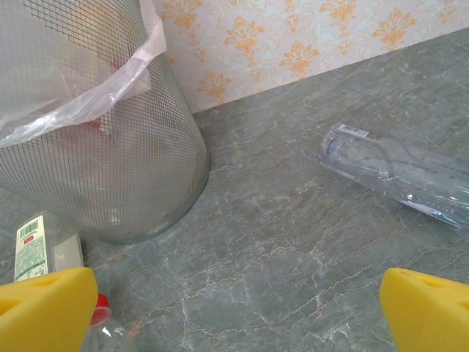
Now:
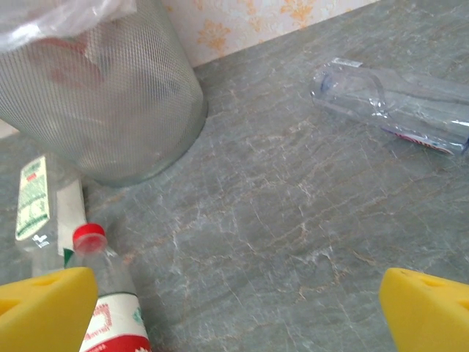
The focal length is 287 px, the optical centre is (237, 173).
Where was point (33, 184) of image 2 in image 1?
[30, 248]
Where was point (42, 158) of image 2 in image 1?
[40, 216]
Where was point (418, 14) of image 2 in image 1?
[411, 74]
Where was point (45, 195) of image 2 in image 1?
[44, 261]
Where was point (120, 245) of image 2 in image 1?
[125, 312]
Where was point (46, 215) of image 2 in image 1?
hidden
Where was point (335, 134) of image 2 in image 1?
[343, 198]
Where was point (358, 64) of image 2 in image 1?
[365, 133]
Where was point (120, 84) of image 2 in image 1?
[130, 154]
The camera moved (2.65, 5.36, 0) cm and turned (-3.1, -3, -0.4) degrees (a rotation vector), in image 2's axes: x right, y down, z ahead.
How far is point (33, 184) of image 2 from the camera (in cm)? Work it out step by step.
Same point in image 1: (30, 248)
Lens distortion: small
With the camera's turn undone = (30, 248) rotated by (3.1, 3, 0.4) degrees = (54, 228)
Shift in y = 228 − 184 = 44 px
Pixels from centre = 228 − 173 = 55 px
Depth = (focal length × move down − pixels from centre × move ahead) ÷ shift = (287 × 5.36 − 55 × 0) ÷ 44 = (1538.32 − 0) ÷ 44 = 1538.32 ÷ 44 = 35.0 cm
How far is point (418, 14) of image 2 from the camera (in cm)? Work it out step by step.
Same point in image 1: (411, 74)
Lens distortion: small
With the camera's turn undone = (411, 74) rotated by (3.1, 3, 0.4) degrees = (437, 54)
Shift in y = 54 − 14 = 40 px
Pixels from centre = 54 − 173 = -119 px
Depth = (focal length × move down − pixels from centre × move ahead) ÷ shift = (287 × 5.36 − (-119) × 0) ÷ 40 = (1538.32 − 0) ÷ 40 = 1538.32 ÷ 40 = 38.5 cm
